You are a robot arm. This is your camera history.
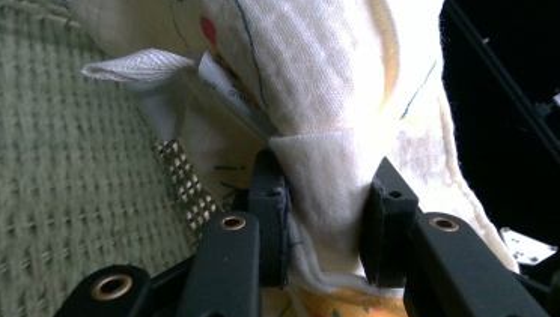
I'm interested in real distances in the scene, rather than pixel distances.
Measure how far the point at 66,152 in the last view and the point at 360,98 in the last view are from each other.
24.5cm
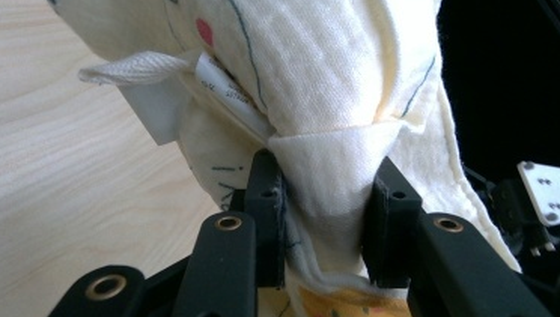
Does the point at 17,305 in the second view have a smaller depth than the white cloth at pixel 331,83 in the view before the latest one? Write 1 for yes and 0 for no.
0
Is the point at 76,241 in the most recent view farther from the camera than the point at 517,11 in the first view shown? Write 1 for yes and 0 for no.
0
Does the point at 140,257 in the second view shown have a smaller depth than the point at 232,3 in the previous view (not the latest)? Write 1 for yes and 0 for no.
0
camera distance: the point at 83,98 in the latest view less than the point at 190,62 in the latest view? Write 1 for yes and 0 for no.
0
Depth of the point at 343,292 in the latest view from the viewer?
9.1cm
